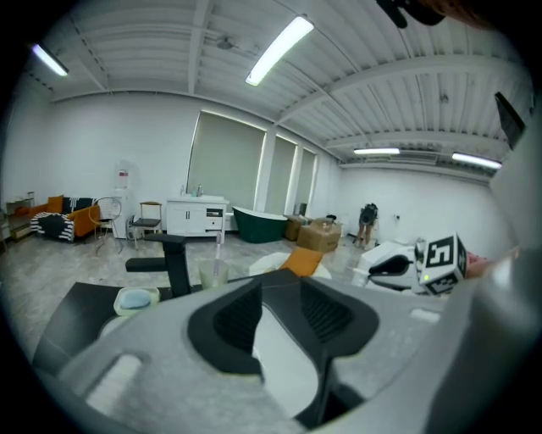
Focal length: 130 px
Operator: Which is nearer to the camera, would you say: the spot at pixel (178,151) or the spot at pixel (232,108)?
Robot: Looking at the spot at pixel (178,151) and the spot at pixel (232,108), the camera sits closer to the spot at pixel (178,151).
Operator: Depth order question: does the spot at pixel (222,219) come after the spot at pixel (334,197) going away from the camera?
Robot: nope
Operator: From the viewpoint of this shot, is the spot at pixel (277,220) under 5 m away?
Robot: yep
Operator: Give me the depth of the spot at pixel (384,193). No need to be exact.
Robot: In this image, the depth of the spot at pixel (384,193) is roughly 3.2 m.
